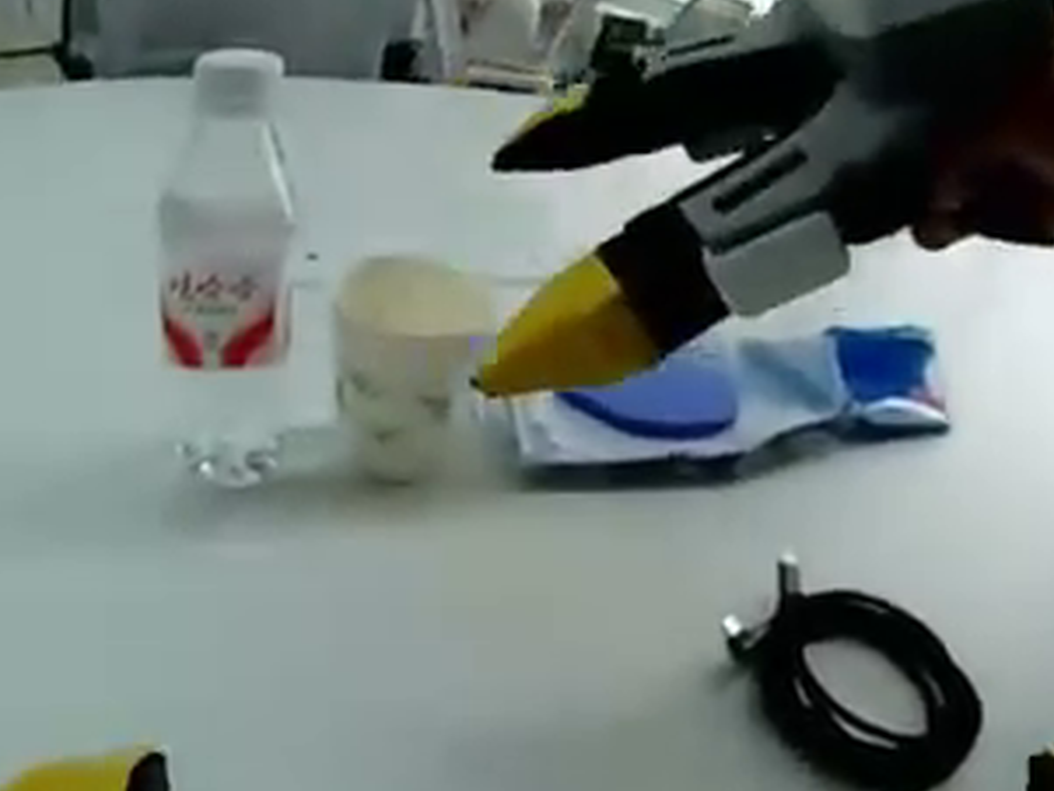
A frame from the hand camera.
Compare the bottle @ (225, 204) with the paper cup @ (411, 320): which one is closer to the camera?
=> The bottle is nearer the lens.
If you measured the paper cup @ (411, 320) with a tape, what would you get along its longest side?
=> 99 mm end to end.
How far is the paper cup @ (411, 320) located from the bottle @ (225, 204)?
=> ~95 mm
